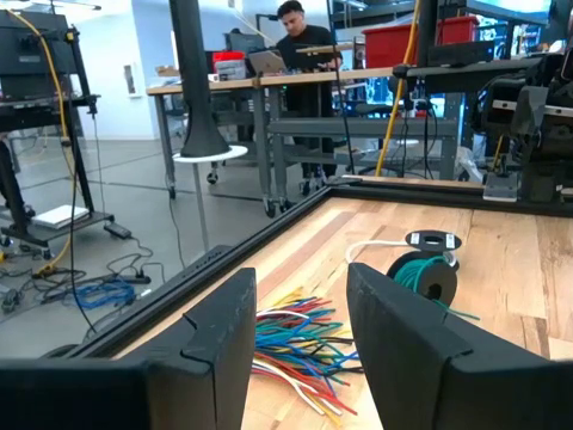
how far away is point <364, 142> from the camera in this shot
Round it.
Approximately 2.8 m.
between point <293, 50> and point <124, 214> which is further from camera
Point <124, 214>.
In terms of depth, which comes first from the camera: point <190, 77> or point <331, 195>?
Point <331, 195>.
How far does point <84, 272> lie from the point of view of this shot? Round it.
Approximately 2.2 m.
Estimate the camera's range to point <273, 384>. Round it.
Approximately 0.3 m.
